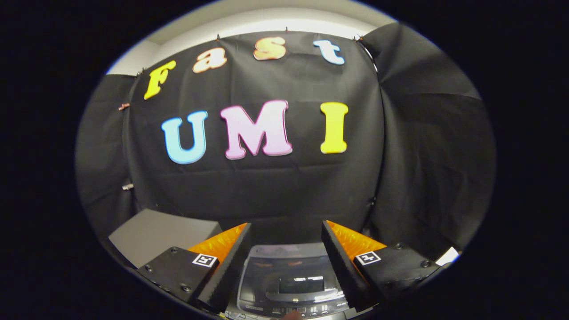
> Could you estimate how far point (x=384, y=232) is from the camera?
around 71.3 centimetres
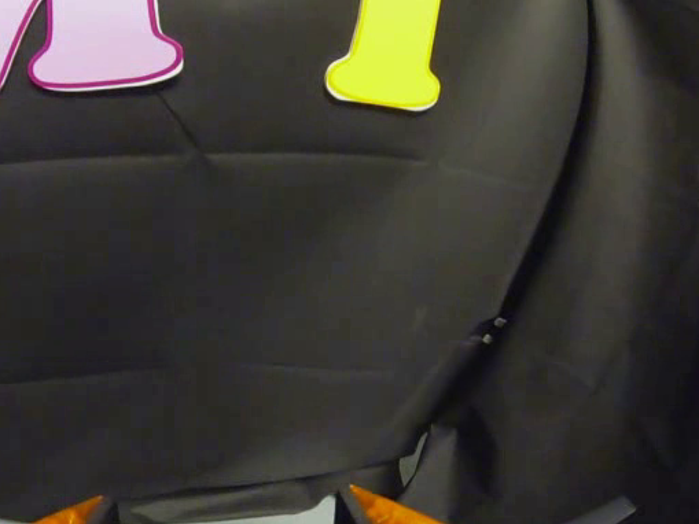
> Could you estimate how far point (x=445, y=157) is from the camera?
around 57.0 centimetres
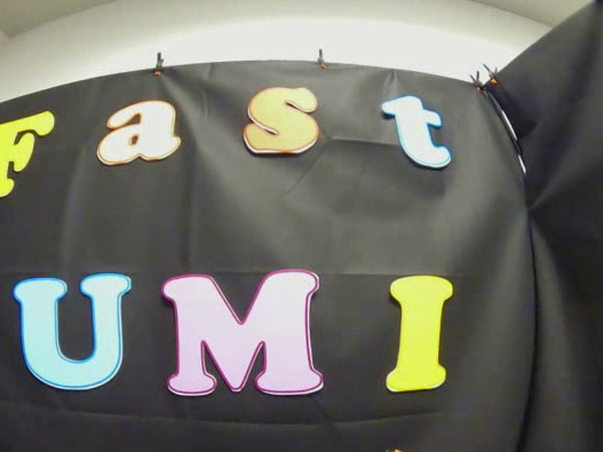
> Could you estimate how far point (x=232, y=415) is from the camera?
around 70.9 centimetres
